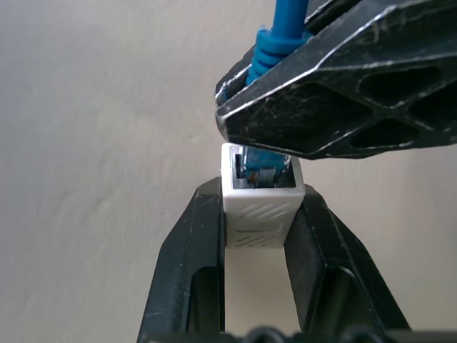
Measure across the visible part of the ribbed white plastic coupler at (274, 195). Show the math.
True size ≈ 2.1 cm
Opposite edges: (223, 195), (304, 195)
Size in the image = 304 − 223 = 81 px
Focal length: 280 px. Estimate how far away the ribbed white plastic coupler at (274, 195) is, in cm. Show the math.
Depth = focal length × true size / size in the image = 280 × 2.1 / 81 = 7.3 cm
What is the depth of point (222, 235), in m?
0.066
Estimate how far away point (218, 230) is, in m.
0.066
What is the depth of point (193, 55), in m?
0.119
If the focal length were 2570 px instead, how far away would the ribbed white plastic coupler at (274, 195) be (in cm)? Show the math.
Depth = focal length × true size / size in the image = 2570 × 2.1 / 81 = 66.6 cm
